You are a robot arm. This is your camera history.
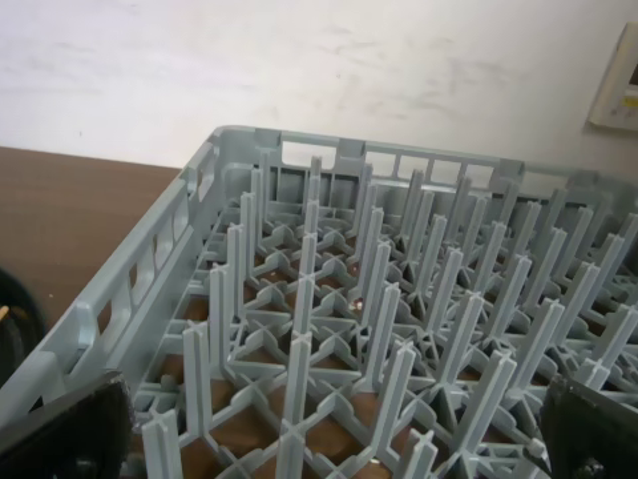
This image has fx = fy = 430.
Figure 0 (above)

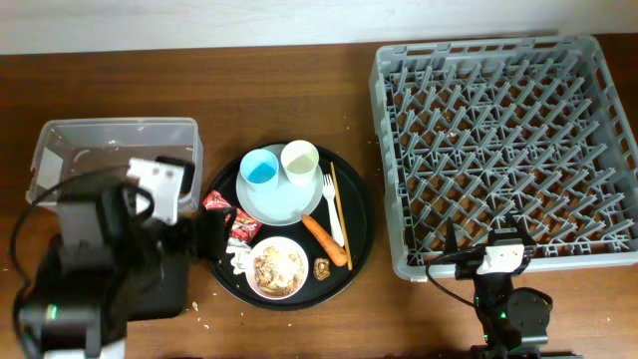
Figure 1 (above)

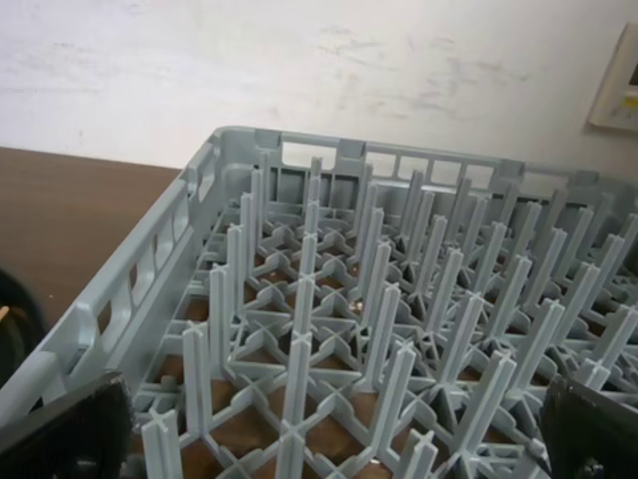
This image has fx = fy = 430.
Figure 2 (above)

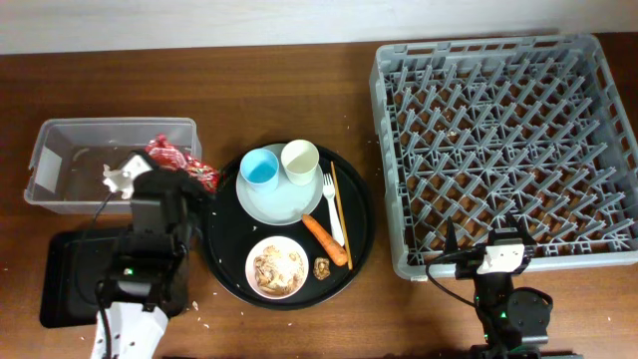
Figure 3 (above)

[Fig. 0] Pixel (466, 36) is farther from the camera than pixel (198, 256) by 12.1 centimeters.
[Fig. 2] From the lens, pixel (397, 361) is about 22.7 centimeters away.
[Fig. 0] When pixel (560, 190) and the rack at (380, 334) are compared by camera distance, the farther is pixel (560, 190).
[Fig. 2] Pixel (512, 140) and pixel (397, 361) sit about 45.9 centimeters from each other.
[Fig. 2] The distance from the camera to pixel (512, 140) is 57.6 centimeters.
